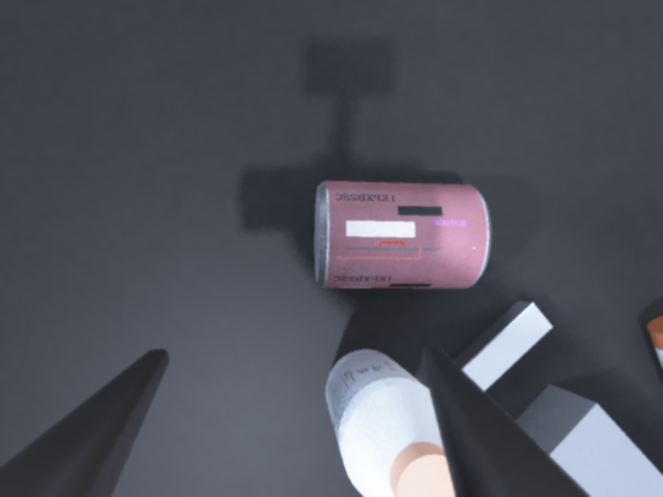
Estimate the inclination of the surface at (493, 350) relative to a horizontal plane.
1 degree.
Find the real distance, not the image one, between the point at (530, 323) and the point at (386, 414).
16.8cm.
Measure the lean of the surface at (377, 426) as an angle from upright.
32 degrees.
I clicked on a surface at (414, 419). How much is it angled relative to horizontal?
58 degrees.
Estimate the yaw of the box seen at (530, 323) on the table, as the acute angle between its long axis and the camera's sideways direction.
40 degrees.
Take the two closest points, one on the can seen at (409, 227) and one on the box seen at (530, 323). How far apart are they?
5.0cm.
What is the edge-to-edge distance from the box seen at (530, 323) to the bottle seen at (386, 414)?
3.5cm.
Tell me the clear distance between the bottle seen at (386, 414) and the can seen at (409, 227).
4.9cm.
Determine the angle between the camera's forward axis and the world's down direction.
7 degrees.
